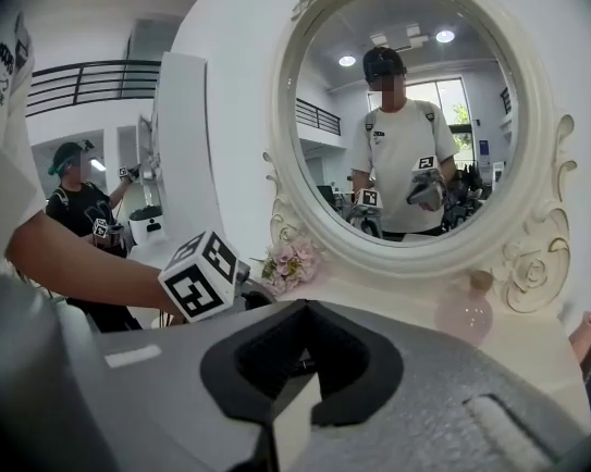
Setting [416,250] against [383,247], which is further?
[383,247]

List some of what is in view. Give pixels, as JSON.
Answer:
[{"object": "oval mirror", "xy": [416, 123]}]

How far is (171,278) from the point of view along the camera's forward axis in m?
0.149

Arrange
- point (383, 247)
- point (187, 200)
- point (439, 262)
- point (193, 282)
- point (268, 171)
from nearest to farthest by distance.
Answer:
point (193, 282) → point (439, 262) → point (383, 247) → point (268, 171) → point (187, 200)

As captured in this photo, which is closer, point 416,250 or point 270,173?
point 416,250

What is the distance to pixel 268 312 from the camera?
0.296ft

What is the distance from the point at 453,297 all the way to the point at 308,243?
12.41 inches

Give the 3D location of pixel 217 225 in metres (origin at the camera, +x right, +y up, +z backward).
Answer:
(-0.444, 0.053, -0.889)

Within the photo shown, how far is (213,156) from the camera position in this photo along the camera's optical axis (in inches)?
29.64

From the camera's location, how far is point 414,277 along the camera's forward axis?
0.243m

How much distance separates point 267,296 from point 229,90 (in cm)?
75.9

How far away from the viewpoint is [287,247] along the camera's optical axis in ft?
1.194

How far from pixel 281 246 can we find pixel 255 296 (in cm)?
14.0

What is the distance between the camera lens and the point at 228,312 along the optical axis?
184mm

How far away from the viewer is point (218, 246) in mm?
189

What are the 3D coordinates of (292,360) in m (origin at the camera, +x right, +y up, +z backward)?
(-0.003, -0.077, -0.090)

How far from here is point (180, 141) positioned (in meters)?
0.654

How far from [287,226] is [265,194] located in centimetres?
15.6
